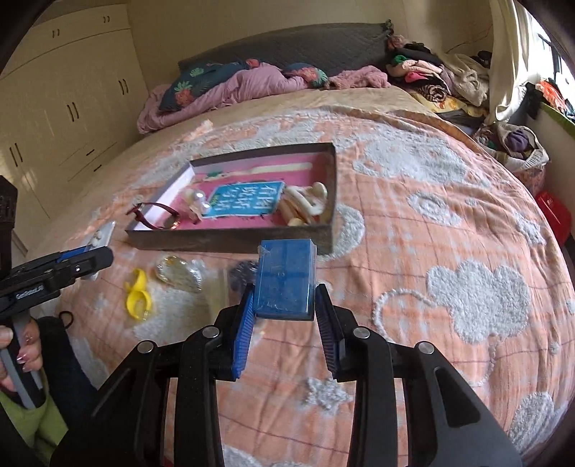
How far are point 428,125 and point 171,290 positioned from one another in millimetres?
695

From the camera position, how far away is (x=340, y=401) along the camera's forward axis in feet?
0.406

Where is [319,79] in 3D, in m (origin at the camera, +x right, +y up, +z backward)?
(0.228, 1.057, -1.209)

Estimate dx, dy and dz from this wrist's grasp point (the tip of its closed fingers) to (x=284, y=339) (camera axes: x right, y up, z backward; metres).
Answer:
(-0.002, -0.052, -0.045)

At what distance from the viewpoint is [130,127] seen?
1.959 meters

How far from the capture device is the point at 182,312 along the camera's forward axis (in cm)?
20.9

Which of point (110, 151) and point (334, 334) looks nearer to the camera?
point (334, 334)

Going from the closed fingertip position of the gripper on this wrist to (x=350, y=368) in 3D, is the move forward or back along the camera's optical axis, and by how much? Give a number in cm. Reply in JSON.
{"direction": "back", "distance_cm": 6.3}

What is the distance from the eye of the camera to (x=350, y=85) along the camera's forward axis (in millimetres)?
1103

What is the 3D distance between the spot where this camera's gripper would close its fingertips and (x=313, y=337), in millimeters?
66

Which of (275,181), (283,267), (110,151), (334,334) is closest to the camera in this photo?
(334,334)

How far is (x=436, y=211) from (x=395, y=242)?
0.089 metres

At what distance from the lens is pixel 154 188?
429 mm

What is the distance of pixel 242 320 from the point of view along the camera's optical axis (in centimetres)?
8.8

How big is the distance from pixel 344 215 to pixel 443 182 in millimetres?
194

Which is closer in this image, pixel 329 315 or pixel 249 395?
pixel 329 315

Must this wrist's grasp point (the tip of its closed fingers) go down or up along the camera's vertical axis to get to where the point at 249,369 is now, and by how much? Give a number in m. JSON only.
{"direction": "down", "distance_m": 0.075}

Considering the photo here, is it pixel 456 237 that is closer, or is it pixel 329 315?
pixel 329 315

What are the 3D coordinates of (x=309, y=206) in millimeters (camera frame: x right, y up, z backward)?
(26, 33, -240)

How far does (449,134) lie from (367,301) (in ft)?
1.800

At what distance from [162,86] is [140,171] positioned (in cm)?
138.4

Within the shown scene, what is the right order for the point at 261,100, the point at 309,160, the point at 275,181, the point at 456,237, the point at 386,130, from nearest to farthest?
1. the point at 456,237
2. the point at 275,181
3. the point at 309,160
4. the point at 386,130
5. the point at 261,100

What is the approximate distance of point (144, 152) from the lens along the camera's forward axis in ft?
2.921

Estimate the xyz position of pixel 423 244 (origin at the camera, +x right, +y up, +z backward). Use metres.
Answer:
(0.148, -0.008, -0.204)

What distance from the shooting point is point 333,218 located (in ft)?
0.681

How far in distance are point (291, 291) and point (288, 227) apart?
111mm

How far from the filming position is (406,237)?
0.214m
